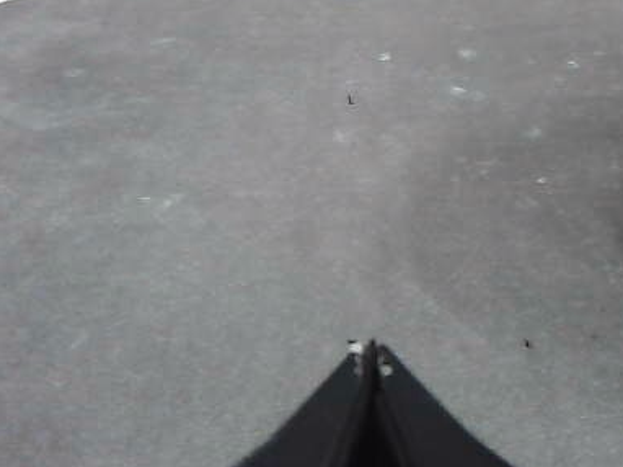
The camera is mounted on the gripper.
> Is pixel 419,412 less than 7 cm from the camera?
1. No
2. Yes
1.
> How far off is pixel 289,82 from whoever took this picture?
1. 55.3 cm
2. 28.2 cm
1.
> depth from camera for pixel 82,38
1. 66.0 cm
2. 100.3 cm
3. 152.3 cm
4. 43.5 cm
1.
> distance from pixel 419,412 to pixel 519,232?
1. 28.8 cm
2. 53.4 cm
1.
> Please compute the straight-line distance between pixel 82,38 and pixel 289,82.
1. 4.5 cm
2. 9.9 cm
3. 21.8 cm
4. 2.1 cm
3.
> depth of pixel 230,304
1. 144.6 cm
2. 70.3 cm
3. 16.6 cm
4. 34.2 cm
4.
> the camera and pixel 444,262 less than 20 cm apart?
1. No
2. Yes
1.
